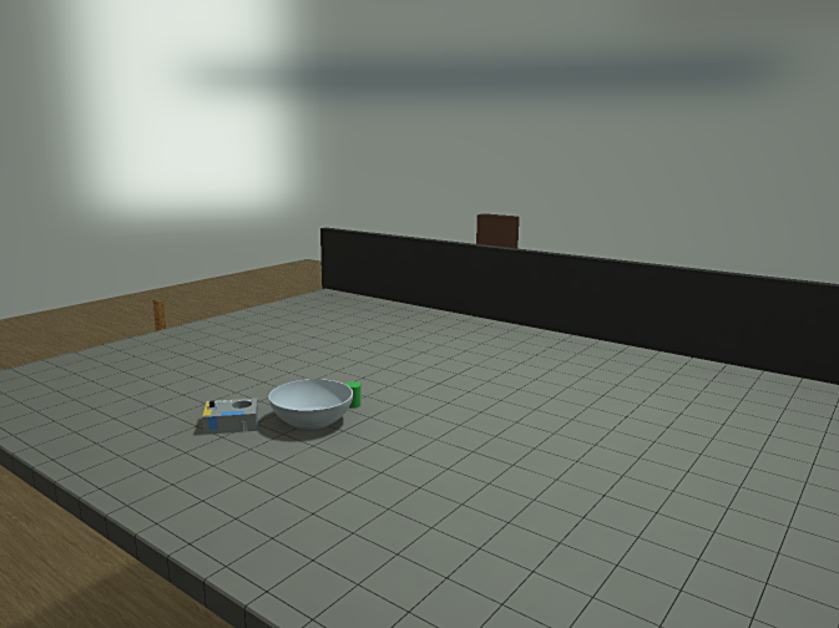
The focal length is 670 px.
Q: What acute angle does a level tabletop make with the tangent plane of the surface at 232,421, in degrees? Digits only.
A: 88
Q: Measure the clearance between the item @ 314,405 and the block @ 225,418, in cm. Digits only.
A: 1.9
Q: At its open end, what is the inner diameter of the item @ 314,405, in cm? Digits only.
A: 10.7
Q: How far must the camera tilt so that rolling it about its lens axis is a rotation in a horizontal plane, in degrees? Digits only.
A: 75
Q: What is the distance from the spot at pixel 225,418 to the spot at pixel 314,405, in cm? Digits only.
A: 12.8
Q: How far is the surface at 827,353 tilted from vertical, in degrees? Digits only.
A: 0
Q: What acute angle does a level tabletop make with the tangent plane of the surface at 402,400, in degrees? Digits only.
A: 0
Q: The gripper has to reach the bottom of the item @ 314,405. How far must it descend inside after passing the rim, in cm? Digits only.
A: 3.3
